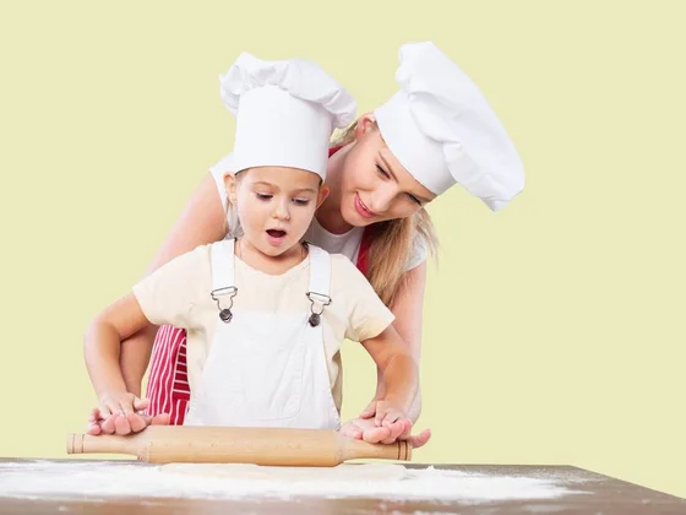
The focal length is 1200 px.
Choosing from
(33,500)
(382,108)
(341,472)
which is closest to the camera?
(33,500)

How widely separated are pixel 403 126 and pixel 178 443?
1.04 m

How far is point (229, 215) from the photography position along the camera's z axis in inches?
134

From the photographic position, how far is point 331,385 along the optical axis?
3.24 metres

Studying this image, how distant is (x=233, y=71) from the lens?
3.22m

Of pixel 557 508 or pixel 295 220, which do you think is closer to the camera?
pixel 557 508

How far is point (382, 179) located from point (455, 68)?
35 cm

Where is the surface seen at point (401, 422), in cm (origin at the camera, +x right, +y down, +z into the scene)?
(14, 40, 290)

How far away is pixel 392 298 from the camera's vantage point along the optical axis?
3.55 meters

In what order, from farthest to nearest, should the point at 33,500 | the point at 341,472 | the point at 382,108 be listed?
the point at 382,108 > the point at 341,472 > the point at 33,500

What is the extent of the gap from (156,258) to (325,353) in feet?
1.88

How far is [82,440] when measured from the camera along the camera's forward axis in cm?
280

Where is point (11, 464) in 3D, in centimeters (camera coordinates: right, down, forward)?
(-79, 50, 287)

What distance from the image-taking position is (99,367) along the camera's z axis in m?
3.09

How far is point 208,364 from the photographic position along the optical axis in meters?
3.12

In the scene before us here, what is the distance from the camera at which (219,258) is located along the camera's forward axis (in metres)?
3.17

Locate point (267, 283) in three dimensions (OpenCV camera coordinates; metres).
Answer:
(-0.20, 0.07, 3.14)

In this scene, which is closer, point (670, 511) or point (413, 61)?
point (670, 511)

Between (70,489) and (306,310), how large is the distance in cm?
92

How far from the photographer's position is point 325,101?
316cm

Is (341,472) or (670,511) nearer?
(670,511)

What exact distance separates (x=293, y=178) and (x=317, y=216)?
0.41m

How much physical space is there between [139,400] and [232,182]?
2.08ft
